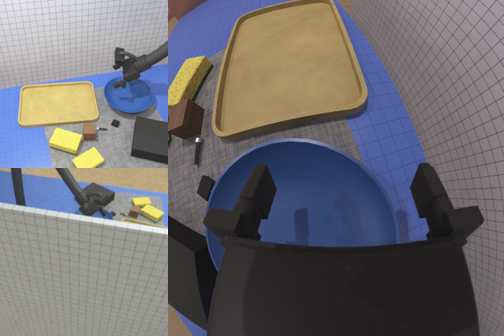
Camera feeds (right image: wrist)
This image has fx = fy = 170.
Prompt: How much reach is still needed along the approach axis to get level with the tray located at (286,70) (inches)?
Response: 6.3 in

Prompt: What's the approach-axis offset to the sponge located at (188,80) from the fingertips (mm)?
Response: 133 mm

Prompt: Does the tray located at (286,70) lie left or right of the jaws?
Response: left

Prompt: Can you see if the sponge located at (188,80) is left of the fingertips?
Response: yes

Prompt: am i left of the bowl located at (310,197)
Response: no

